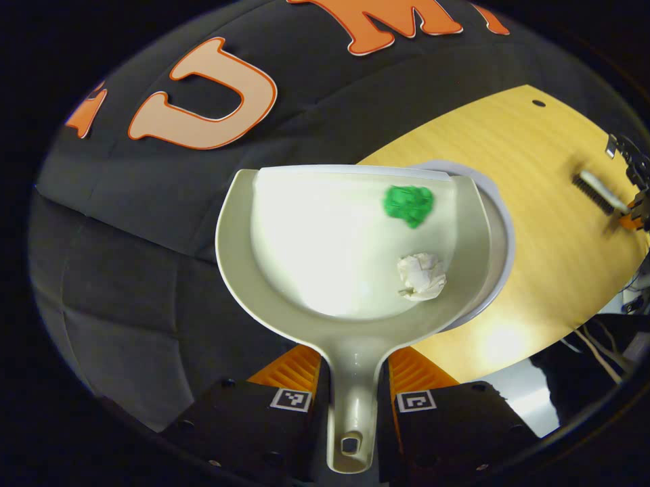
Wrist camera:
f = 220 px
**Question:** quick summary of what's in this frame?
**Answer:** A wrist or gripper camera looks down at a pale dustpan holding a green wad and a white crumpled wad, with a wooden table, a brush and big orange letters on black fabric around it.

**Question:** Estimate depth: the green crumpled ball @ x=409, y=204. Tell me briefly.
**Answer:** 5.6 in.

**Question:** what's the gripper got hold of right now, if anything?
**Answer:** the dustpan's handle

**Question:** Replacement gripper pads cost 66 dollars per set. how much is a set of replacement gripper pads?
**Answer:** A set costs 66 dollars.

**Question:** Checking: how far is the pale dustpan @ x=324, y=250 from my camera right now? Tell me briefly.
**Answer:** Roughly 6.0 in.

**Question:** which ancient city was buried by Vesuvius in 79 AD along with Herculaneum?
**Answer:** Pompeii

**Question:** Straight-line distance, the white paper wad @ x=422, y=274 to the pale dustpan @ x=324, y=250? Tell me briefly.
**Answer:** Just about 2.7 in.

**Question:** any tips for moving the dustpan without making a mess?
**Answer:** Grip it firmly by the handle and keep it level so nothing slides out the open front.

